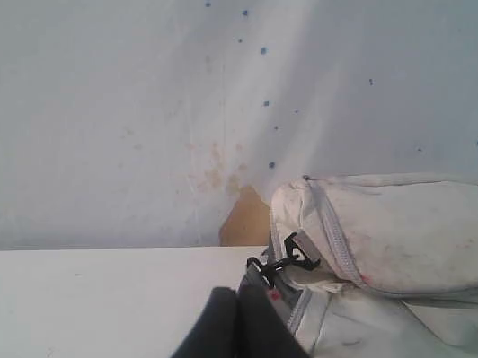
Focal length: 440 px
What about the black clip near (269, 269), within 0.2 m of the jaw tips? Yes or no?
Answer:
No.
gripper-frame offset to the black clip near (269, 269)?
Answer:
Right: 0.046 m, then down: 0.213 m, then forward: 0.390 m.
